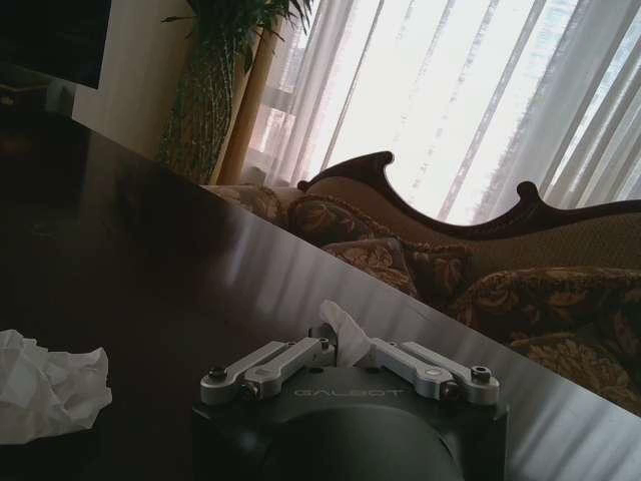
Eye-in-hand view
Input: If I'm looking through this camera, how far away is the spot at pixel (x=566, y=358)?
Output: Maybe 1035 mm.
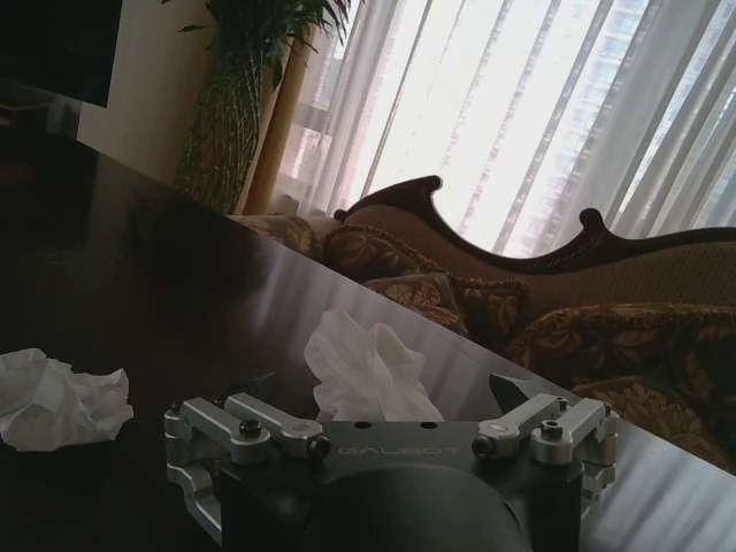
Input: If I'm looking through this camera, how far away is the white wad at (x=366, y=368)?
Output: Maybe 231 mm.
